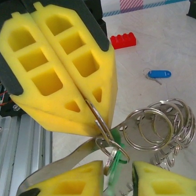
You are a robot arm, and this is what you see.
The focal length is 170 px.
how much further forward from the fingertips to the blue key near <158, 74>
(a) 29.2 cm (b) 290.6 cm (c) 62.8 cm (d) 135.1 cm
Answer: (a)
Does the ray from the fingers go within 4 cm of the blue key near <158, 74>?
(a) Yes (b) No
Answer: (b)
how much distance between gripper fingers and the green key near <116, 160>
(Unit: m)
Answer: 0.007 m.
